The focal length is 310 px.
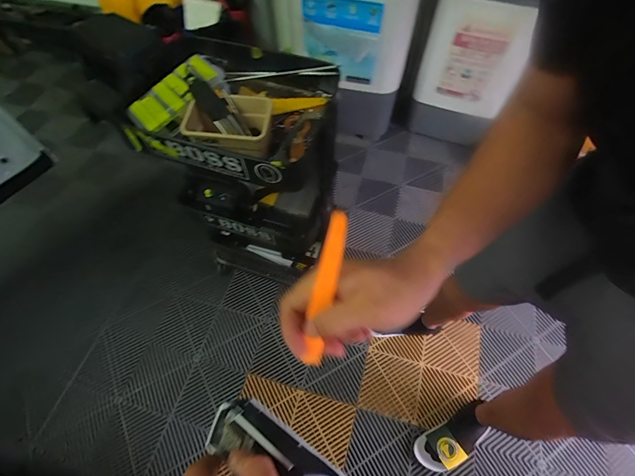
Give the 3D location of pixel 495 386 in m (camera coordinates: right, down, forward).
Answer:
(0.618, 0.515, 1.050)

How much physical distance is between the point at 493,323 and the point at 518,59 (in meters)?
1.026

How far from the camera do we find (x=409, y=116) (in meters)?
1.608

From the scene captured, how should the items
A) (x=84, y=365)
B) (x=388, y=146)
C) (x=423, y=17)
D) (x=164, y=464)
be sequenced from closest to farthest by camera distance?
(x=164, y=464)
(x=84, y=365)
(x=423, y=17)
(x=388, y=146)

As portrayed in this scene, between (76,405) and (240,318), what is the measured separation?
597mm

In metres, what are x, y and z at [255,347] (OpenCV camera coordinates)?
(-0.229, 0.405, 1.134)

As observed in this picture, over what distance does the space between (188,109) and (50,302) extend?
1157 millimetres

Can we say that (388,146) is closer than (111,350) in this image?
No

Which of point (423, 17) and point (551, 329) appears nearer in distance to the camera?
point (551, 329)

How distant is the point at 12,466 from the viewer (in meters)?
0.982

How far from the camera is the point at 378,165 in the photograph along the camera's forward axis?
1546 millimetres

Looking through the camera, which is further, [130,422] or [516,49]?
[516,49]

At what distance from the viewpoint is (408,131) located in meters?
1.637

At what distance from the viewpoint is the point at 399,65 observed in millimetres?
1268

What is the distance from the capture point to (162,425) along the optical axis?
3.320 feet

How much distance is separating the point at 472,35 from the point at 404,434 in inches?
55.67

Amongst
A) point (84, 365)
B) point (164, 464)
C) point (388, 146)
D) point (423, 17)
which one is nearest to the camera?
point (164, 464)

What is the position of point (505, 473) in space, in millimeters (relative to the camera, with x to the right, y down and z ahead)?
(590, 736, 941)

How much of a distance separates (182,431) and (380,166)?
1.357 m

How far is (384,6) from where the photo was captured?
1054 mm

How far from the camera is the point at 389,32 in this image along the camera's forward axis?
1109mm

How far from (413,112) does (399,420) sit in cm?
140.8

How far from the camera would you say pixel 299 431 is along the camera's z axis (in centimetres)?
100.0
